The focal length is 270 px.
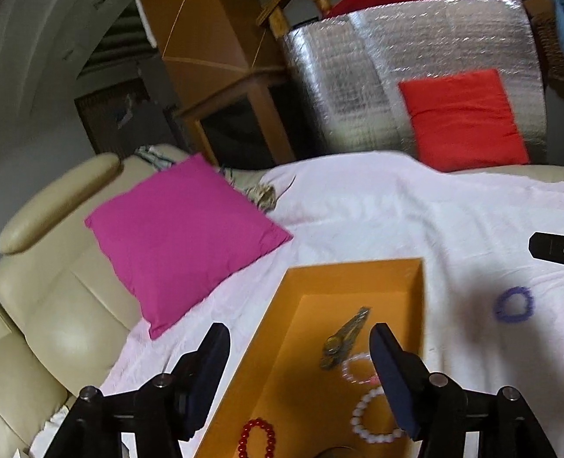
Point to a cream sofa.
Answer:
[50,308]

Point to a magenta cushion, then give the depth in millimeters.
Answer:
(180, 239), 557 millimeters

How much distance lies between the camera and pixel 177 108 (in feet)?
14.137

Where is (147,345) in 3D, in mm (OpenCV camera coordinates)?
(-293, 240, 481)

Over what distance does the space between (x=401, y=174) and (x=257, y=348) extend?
1.748 ft

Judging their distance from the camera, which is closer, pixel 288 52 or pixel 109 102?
pixel 288 52

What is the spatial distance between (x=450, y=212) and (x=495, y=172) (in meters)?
0.326

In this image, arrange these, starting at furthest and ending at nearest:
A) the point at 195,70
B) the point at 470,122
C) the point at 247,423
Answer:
1. the point at 195,70
2. the point at 470,122
3. the point at 247,423

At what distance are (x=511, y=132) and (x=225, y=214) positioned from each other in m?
0.919

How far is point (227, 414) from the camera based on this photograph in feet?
0.796

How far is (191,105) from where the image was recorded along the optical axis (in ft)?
3.289

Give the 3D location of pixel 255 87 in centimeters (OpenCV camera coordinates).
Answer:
(-10.2, -52.4, 88.5)

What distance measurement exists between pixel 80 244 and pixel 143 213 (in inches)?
9.86

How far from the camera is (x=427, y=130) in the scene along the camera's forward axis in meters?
0.754

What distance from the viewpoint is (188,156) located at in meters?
1.074

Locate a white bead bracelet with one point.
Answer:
[374, 417]

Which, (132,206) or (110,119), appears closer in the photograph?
(132,206)

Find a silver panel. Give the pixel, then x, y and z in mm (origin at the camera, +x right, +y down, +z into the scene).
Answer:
(385, 73), at (383, -612, 853)

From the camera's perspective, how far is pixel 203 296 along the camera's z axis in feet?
1.756

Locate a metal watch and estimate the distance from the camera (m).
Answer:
(344, 339), 0.313 m

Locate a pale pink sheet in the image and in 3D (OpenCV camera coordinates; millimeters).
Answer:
(385,221), at (220, -19, 542)

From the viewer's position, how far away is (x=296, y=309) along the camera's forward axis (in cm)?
40.3

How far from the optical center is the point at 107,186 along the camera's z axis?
755 mm
